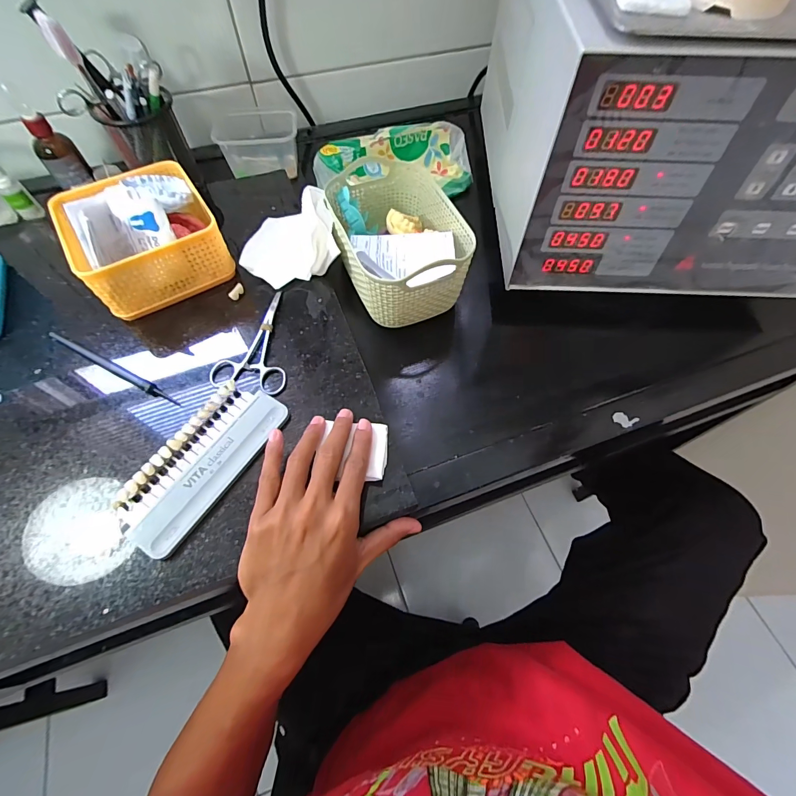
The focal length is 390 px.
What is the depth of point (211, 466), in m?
0.314
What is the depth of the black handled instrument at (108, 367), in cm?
36.2
